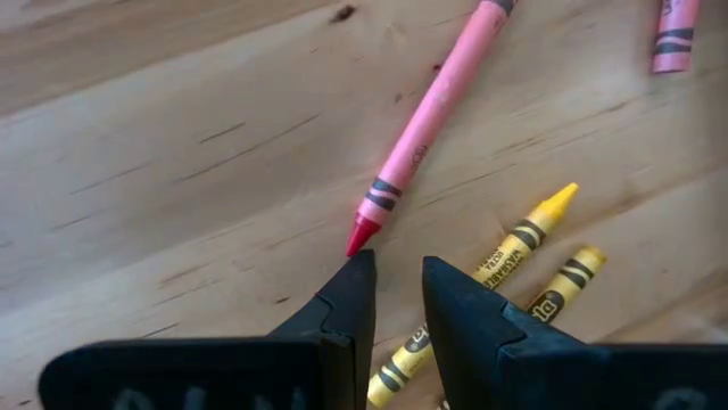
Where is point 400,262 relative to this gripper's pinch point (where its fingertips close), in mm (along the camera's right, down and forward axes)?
(-1, -2, 1)

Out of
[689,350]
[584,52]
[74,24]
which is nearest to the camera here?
[689,350]

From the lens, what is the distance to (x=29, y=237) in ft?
0.297

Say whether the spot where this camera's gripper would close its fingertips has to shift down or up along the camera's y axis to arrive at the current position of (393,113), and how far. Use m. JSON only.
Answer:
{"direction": "up", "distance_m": 0.044}

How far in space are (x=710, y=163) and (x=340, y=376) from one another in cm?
14.4

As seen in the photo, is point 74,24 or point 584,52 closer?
point 74,24

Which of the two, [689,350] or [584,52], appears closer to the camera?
[689,350]

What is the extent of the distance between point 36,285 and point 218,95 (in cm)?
6.7

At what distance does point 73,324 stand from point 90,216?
0.030 m

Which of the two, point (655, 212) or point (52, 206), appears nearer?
point (52, 206)

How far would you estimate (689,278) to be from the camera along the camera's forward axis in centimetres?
13.2

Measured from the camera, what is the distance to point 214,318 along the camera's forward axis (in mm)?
103

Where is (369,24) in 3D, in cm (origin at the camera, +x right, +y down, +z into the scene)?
(0.0, -4.7, 9.4)

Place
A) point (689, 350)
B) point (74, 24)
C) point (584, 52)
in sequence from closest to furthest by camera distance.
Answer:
1. point (689, 350)
2. point (74, 24)
3. point (584, 52)

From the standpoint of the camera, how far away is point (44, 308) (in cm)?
9.5

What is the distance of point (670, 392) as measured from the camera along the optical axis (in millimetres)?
37

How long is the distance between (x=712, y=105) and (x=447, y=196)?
93 mm

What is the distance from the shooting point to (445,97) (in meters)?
0.099

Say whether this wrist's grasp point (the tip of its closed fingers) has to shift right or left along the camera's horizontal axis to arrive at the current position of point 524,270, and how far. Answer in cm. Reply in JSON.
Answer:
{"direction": "right", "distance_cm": 3.9}

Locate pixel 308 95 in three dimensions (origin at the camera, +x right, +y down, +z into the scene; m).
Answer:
(-0.016, -0.029, 0.095)

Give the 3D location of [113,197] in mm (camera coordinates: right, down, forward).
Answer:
(-65, -2, 92)

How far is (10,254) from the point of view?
3.57 inches

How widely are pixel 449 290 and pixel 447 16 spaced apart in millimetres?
71

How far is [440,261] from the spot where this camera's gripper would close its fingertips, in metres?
0.014

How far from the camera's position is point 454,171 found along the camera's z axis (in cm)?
10.7

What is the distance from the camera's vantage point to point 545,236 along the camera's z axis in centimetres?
11.5

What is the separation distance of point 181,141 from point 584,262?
0.123 m
